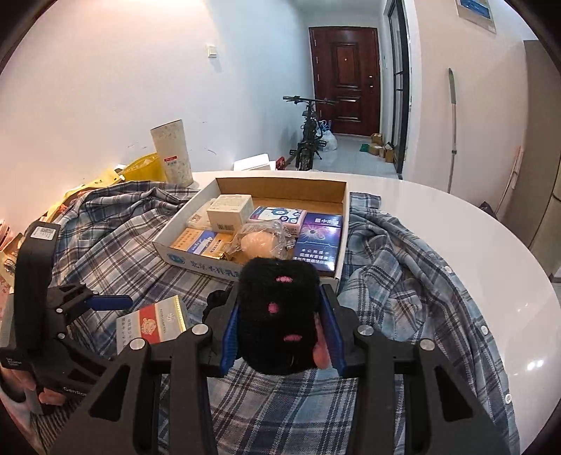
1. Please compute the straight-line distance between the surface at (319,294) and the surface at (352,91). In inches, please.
~161.8 in.
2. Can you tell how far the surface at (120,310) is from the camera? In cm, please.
~20.3 cm.
